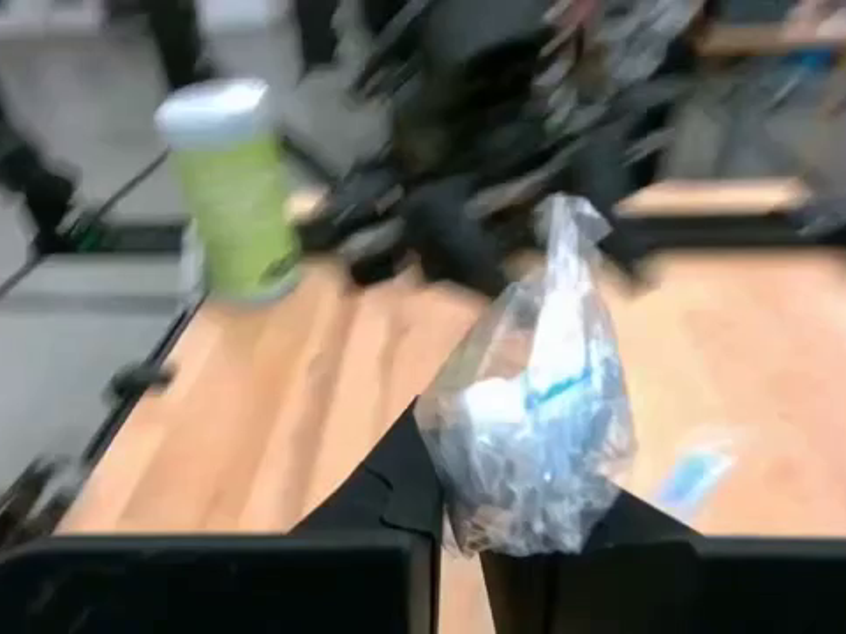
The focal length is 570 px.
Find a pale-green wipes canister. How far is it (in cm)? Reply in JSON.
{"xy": [214, 120], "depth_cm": 51.3}
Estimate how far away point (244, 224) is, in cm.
57.0
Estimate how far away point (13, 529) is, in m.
0.378
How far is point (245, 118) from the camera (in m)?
0.525
